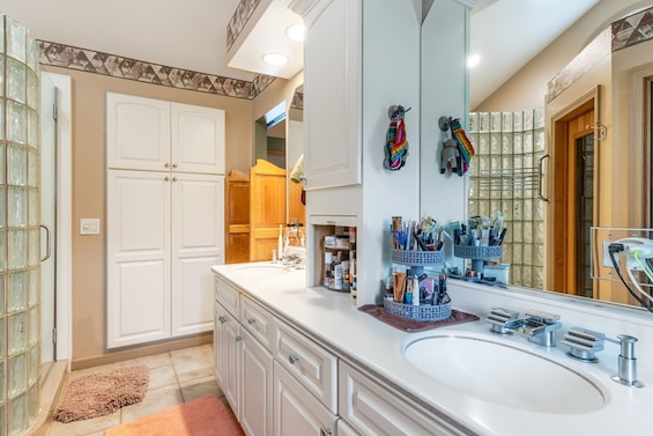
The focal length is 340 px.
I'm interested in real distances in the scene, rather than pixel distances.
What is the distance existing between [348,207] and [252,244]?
58.2 inches

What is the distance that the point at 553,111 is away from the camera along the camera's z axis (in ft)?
3.36

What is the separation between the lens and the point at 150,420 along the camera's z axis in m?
1.89

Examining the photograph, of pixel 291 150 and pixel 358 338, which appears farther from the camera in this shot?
pixel 291 150

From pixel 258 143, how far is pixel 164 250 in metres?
1.19

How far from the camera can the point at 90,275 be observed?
8.57ft

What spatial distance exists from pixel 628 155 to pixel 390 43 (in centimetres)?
87

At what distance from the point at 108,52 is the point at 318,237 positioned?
2328 millimetres

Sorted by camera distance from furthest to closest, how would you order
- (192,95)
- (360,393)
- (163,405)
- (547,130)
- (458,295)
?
(192,95) > (163,405) > (458,295) > (547,130) > (360,393)

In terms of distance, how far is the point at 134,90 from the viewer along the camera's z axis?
2.79 m

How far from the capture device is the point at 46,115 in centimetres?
231

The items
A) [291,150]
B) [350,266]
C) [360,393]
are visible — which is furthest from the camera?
[291,150]

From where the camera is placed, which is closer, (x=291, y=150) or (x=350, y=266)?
(x=350, y=266)

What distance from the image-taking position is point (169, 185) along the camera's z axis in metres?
2.81

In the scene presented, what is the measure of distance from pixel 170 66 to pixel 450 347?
119 inches

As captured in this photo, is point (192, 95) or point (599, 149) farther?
point (192, 95)

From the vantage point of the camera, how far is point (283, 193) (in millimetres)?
2731

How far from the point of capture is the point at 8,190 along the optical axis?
5.30 ft

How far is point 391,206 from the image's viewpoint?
1327 millimetres

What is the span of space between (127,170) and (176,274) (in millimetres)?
899

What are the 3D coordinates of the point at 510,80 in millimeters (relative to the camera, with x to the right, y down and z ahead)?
(620, -463, 1166)

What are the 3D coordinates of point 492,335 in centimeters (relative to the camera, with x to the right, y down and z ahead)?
(47, 33, 96)

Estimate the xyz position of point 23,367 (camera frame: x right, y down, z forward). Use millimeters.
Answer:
(-1472, 726, 1664)
